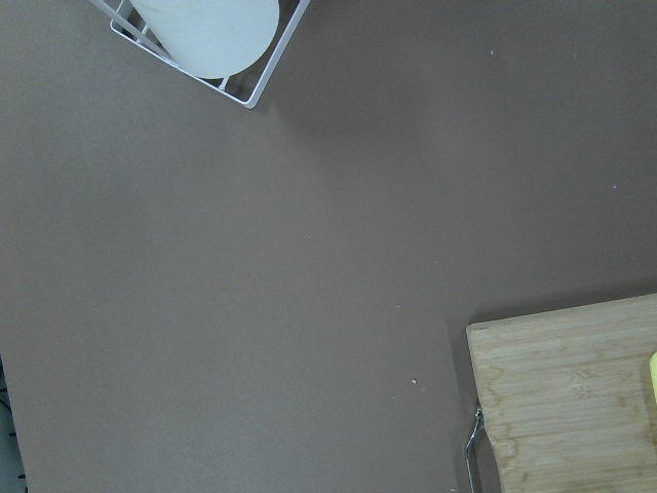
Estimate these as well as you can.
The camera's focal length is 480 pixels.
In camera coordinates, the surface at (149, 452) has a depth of 40.4 cm.
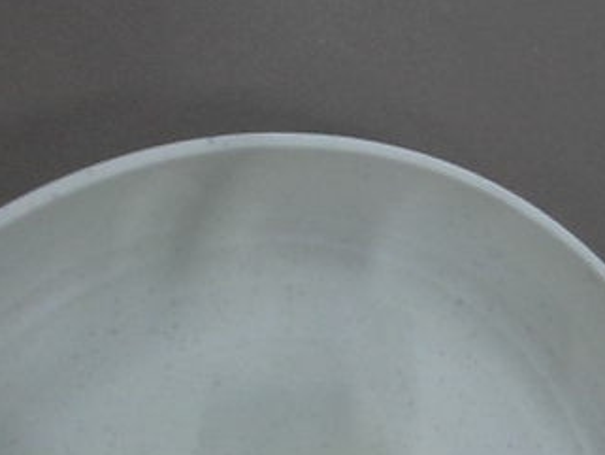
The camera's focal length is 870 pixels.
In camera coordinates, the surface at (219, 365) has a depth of 17.4 cm.
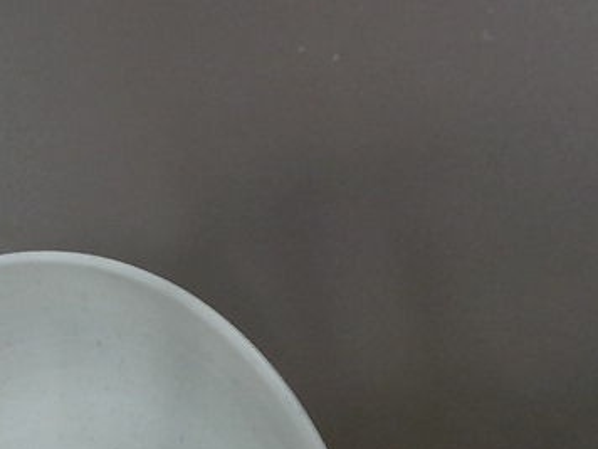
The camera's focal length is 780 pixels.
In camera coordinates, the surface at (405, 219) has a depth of 24.5 cm.
